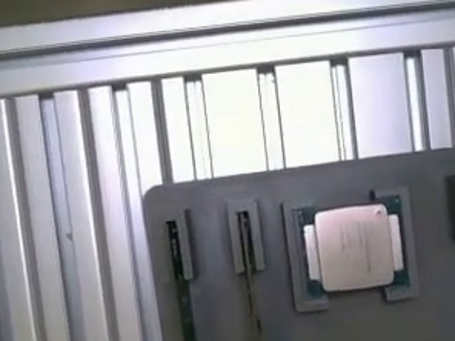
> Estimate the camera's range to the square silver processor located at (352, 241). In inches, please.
12.2 inches.
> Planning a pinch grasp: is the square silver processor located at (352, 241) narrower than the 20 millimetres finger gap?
No.
